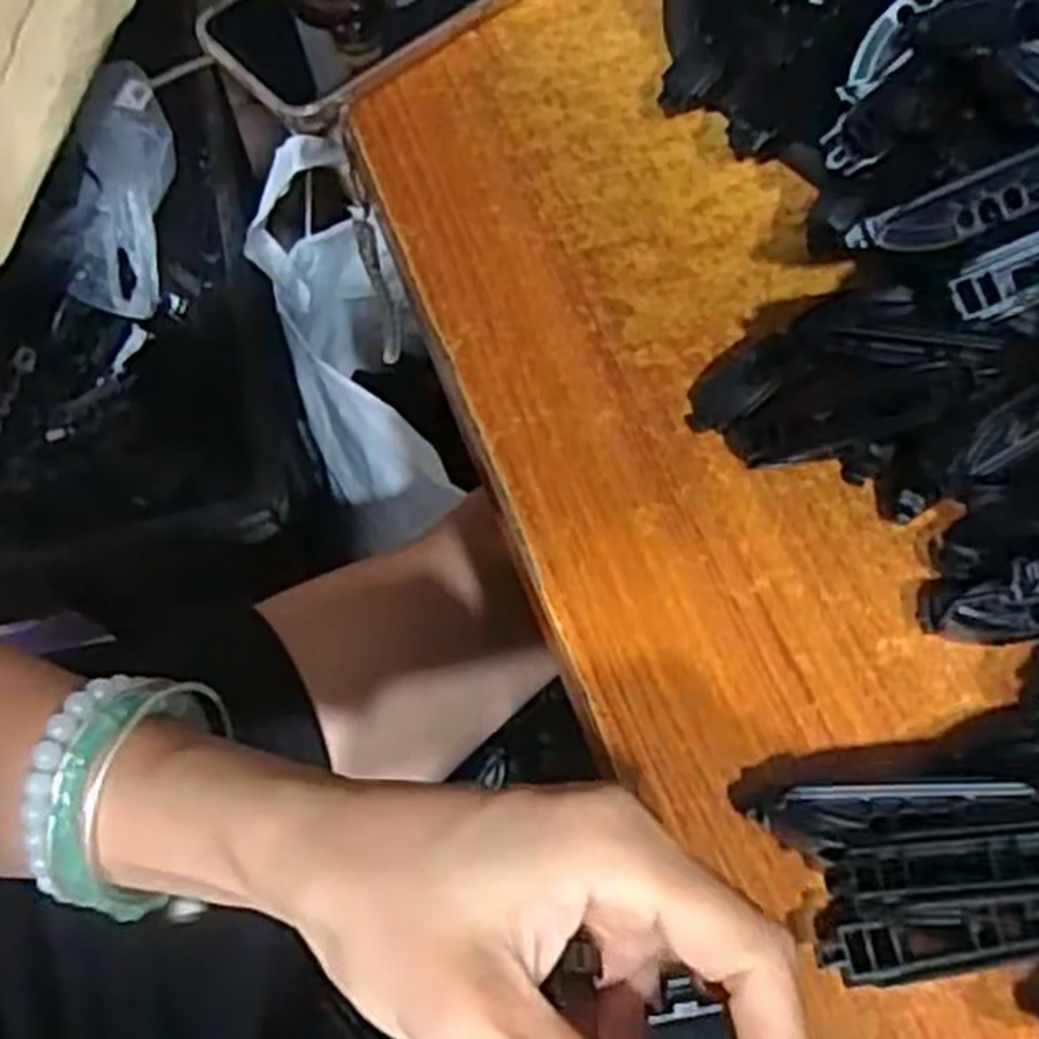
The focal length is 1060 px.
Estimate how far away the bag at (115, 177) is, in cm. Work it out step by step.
Opposite edges: (130, 63), (102, 313)
Real size ≈ 19.4 cm
Size in the image = sqrt((130 - 102)^2 + (313 - 63)^2) = 252 px
Depth = focal length * real size / size in the image = 1060 * 19.4 / 252 = 81.6 cm
